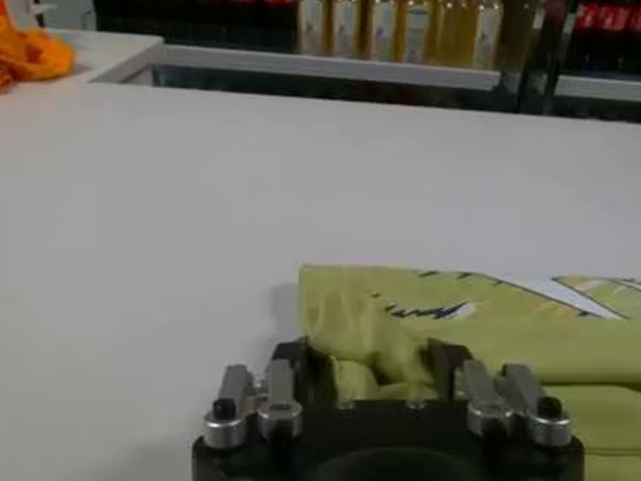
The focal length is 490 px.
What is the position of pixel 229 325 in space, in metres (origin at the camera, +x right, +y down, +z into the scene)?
(-0.046, 0.043, 0.251)

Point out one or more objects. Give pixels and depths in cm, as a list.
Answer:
- shirt (579, 358): 24.1 cm

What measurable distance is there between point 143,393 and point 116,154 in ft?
0.853

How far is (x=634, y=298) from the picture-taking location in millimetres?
256

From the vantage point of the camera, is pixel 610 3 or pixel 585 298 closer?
pixel 585 298

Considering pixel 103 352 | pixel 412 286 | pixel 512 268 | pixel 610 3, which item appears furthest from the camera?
pixel 610 3

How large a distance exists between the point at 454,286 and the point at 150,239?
188mm

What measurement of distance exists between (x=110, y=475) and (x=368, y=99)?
3.675ft

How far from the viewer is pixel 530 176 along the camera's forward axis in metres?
0.419

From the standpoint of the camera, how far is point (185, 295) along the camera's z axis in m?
0.269

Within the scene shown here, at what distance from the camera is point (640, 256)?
324mm

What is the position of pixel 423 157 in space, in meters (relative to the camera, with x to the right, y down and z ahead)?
(0.093, -0.075, 0.440)

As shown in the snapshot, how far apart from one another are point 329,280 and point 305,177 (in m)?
0.146

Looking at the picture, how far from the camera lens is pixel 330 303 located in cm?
26.2

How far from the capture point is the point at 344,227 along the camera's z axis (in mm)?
336

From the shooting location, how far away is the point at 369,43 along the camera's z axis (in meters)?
1.010

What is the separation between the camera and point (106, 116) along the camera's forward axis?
482 millimetres

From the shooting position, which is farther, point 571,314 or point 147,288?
point 147,288
